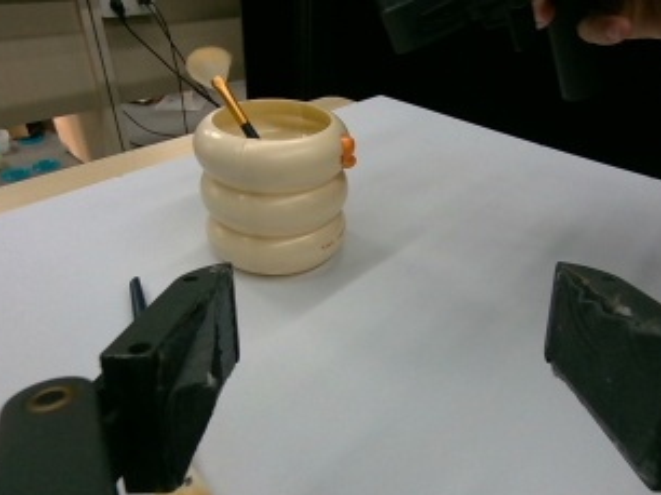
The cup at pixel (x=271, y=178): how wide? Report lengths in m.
About 0.098 meters across.
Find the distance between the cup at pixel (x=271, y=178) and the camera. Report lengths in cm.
About 28.2 centimeters.
